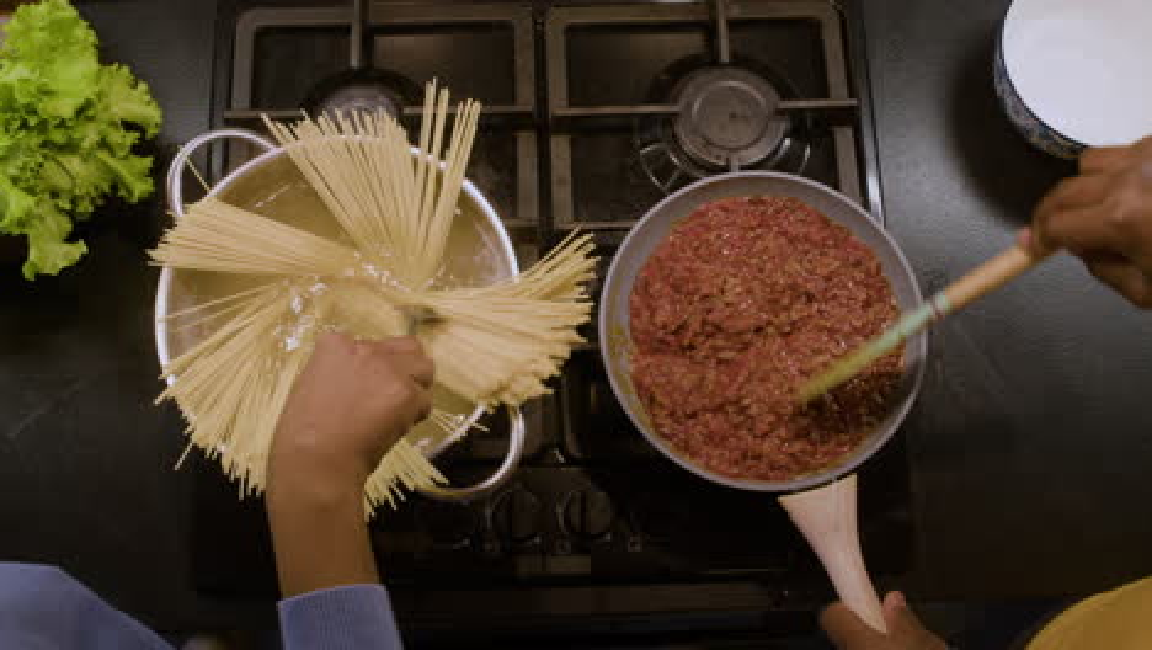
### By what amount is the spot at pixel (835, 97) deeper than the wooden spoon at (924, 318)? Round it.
The additional distance from the camera to the spot at pixel (835, 97), beyond the wooden spoon at (924, 318), is 0.23m.

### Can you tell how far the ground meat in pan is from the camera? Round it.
The range from the camera to the ground meat in pan is 1.10m.

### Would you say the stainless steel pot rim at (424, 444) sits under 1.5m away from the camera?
Yes

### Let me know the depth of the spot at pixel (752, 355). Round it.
The distance between the camera and the spot at pixel (752, 355) comes out to 1.10m.

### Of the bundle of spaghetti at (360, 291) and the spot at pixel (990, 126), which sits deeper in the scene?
Of the bundle of spaghetti at (360, 291) and the spot at pixel (990, 126), the one farther from the camera is the spot at pixel (990, 126).

